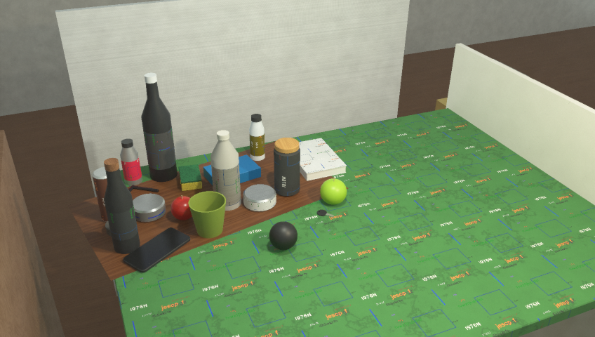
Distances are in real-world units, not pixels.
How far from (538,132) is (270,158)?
30.67 inches

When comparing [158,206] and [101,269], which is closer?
[158,206]

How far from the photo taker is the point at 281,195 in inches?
59.40

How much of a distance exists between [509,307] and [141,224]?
34.34 inches

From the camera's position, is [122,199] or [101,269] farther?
[101,269]

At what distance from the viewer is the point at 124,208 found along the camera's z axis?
124.5 centimetres

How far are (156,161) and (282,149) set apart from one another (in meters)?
0.361

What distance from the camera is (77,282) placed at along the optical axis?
2323 millimetres

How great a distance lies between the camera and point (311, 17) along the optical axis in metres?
1.999

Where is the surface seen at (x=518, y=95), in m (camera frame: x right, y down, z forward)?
(0.653, -0.214, 1.664)

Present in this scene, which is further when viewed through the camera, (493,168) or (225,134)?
(493,168)

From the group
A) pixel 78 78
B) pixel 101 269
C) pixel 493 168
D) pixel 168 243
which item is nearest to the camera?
pixel 168 243

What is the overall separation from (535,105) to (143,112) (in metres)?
1.093

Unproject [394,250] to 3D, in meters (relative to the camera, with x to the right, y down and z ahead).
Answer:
(0.228, 0.192, 1.322)

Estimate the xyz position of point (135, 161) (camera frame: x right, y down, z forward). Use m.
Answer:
(-0.437, -0.020, 1.522)

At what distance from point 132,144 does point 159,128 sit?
3.64 inches

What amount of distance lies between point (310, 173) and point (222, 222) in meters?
0.325

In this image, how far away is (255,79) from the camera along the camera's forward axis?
79.98 inches

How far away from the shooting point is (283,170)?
1.462m

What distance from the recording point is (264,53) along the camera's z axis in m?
1.996

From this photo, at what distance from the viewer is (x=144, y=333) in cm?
110.0

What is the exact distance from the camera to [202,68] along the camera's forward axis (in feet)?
6.339

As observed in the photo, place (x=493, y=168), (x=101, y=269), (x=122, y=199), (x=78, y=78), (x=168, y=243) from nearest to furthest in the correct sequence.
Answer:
(x=122, y=199), (x=168, y=243), (x=493, y=168), (x=78, y=78), (x=101, y=269)
